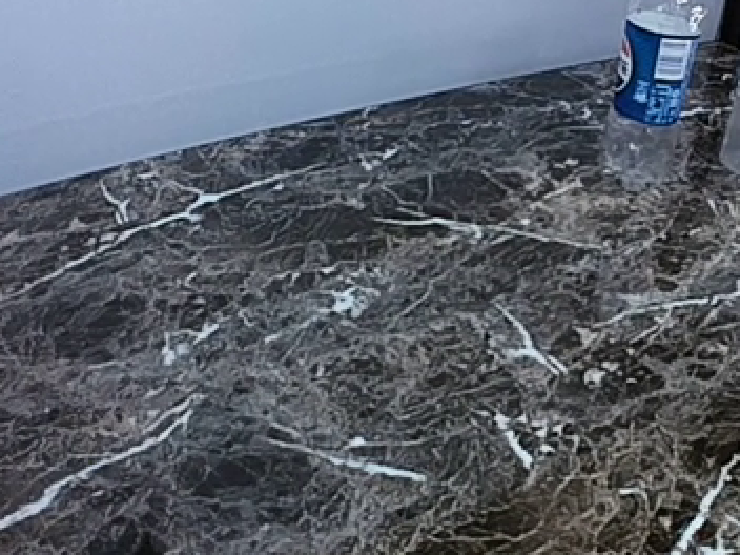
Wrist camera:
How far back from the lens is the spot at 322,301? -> 46.0 centimeters, roughly.
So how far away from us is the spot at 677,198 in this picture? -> The depth is 56.0 centimeters.
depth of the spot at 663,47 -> Approximately 48.2 centimeters.
